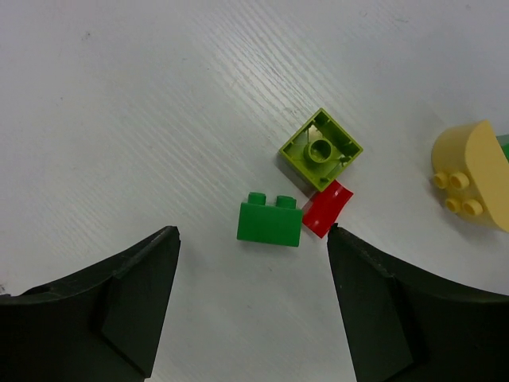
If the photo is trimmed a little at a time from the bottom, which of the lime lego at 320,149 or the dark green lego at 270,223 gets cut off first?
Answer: The dark green lego.
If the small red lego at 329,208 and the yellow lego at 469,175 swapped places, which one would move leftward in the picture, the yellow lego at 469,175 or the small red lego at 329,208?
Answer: The yellow lego.
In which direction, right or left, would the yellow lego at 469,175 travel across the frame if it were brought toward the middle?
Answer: Left.
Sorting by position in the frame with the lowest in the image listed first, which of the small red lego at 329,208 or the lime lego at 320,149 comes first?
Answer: The small red lego.
